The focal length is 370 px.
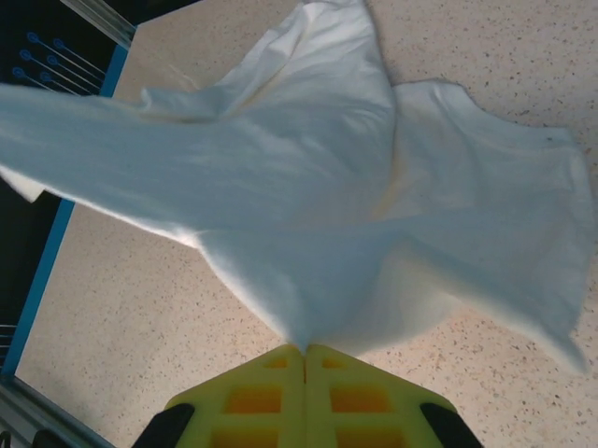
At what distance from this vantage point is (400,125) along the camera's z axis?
0.358m

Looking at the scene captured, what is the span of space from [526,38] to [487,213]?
177 mm

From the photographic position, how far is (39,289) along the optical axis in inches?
26.06

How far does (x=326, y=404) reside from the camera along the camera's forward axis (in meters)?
0.063

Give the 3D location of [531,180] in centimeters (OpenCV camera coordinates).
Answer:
(18.2, -3.7, 28.6)

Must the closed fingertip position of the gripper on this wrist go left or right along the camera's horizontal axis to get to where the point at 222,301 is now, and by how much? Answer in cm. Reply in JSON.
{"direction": "left", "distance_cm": 9.1}

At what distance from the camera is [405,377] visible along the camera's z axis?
0.986 feet

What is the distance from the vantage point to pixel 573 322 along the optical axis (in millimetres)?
252

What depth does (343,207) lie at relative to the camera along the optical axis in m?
0.334

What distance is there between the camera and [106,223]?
595mm

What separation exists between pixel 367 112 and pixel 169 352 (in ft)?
1.179

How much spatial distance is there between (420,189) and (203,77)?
0.416 meters

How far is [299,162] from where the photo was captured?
1.192 feet

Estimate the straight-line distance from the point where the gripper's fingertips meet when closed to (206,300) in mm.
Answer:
366

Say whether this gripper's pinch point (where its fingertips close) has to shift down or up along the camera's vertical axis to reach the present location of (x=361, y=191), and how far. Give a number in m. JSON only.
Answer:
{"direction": "up", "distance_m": 0.068}

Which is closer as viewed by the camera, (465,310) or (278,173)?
(465,310)

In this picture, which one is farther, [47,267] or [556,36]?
[47,267]

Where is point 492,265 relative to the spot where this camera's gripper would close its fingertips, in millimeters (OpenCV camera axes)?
(140, -7, 174)

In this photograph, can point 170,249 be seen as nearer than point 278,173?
No

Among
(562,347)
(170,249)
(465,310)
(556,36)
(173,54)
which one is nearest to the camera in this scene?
(562,347)

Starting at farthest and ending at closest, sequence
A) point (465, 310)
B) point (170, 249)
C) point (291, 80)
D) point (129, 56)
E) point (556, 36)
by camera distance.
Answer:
point (129, 56) → point (170, 249) → point (291, 80) → point (556, 36) → point (465, 310)

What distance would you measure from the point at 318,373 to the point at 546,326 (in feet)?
0.809

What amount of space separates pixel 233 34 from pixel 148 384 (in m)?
0.516

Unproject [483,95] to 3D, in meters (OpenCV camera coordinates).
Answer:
(0.169, -0.122, 0.336)

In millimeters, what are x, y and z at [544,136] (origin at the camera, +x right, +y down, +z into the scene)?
(199, -75, 296)

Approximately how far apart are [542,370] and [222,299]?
31.1 cm

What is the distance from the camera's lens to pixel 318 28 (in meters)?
0.462
